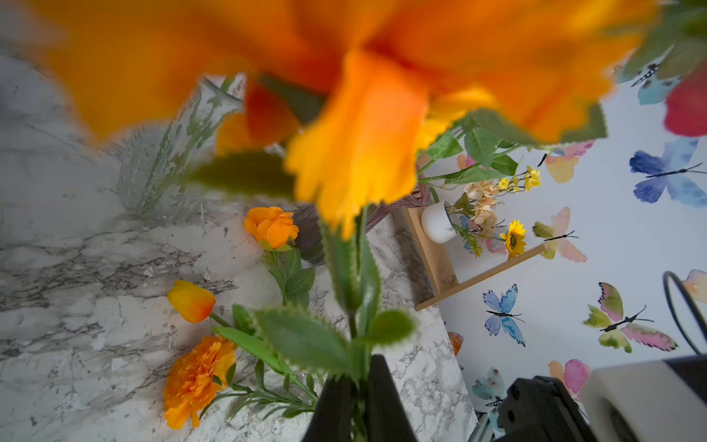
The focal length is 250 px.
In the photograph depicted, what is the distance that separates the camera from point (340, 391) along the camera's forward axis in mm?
70

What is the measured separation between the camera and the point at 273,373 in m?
0.31

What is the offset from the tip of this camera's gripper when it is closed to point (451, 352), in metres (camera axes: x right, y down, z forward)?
(0.251, 0.265, 0.564)

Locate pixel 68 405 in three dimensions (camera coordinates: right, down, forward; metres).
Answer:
(-0.222, 0.129, 0.189)

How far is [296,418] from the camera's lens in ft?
1.01

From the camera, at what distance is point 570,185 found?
0.60 m

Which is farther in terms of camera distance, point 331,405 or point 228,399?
point 228,399

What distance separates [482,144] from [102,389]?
44.9 cm

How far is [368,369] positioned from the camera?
0.261ft

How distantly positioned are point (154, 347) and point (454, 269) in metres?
0.68

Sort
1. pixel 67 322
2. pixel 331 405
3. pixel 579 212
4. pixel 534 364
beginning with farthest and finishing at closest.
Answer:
pixel 534 364, pixel 579 212, pixel 67 322, pixel 331 405

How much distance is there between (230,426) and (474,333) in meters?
0.68

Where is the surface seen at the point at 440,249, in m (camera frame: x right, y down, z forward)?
(0.227, 0.062, 0.676)

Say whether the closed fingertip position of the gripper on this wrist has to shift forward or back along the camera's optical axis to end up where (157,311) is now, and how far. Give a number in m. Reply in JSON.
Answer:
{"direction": "forward", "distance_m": 0.154}

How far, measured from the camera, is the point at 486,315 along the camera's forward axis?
709 mm

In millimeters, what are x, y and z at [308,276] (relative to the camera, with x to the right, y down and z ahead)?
(-71, 70, 367)

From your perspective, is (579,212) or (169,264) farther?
(579,212)

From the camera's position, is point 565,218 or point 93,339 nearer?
point 93,339

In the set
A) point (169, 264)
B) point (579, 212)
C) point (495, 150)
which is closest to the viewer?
point (169, 264)

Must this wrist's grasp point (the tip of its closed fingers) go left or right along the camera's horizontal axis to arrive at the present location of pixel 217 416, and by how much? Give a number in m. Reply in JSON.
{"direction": "left", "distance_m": 0.143}

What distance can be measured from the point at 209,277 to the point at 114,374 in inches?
4.28

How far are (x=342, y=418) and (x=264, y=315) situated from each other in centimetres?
3.6

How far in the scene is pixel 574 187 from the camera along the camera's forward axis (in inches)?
23.61

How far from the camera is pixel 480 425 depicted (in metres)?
0.62

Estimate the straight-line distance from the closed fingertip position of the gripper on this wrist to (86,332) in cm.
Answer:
25.9

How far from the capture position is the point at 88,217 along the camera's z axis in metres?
0.24

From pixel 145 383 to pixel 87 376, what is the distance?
0.134 feet
